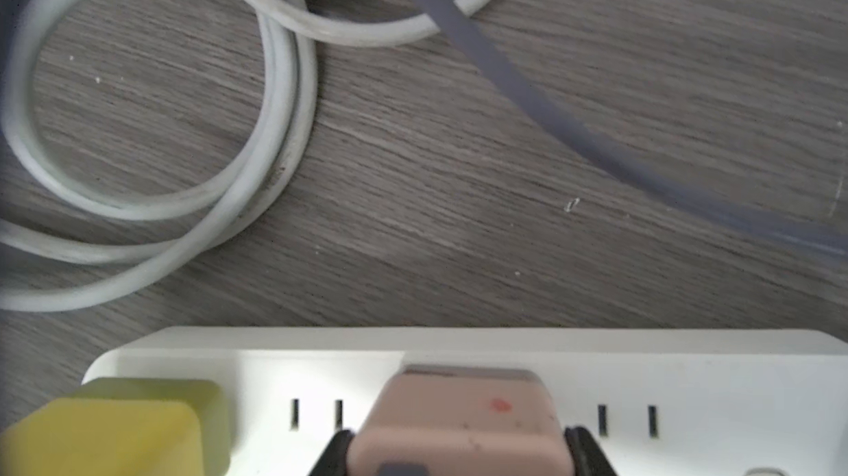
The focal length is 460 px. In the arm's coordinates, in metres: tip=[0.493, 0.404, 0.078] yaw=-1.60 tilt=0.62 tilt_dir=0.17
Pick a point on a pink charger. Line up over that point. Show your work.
Pink charger: at (456, 436)
Going straight down, the gripper lands at: (467, 451)
Offset right in the image: about 0.001 m
Offset up in the image: about 0.009 m
Image right, in the arm's axes = (cos(yaw), sin(yaw)) = (cos(-1.60), sin(-1.60)) = (-0.029, -1.000)
Image up, in the arm's axes = (-sin(yaw), cos(yaw)) = (1.000, -0.029)
Move = offset right * image right + offset up * image up = 0.001 * (-0.029, -1.000) + 0.009 * (1.000, -0.029) = (0.009, -0.001) m
Goal = tip + move = (0.493, 0.404) + (0.009, -0.001) = (0.502, 0.403) m
Distance to move = sqrt(0.009^2 + (-0.001)^2) = 0.009 m
Lined up before moving (within 0.02 m)? 0.009 < 0.02, so yes
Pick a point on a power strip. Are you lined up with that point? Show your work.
Power strip: at (720, 385)
Going straight down, the gripper lands at: (467, 451)
Offset right in the image: about 0.061 m
Offset up in the image: about 0.009 m
Image right, in the arm's axes = (cos(yaw), sin(yaw)) = (cos(-1.60), sin(-1.60)) = (-0.029, -1.000)
Image up, in the arm's axes = (-sin(yaw), cos(yaw)) = (1.000, -0.029)
Move = offset right * image right + offset up * image up = 0.061 * (-0.029, -1.000) + 0.009 * (1.000, -0.029) = (0.007, -0.061) m
Goal = tip + move = (0.493, 0.404) + (0.007, -0.061) = (0.500, 0.343) m
Distance to move = sqrt(0.007^2 + (-0.061)^2) = 0.061 m
Lined up (within 0.02 m)? 0.061 >= 0.02, so no
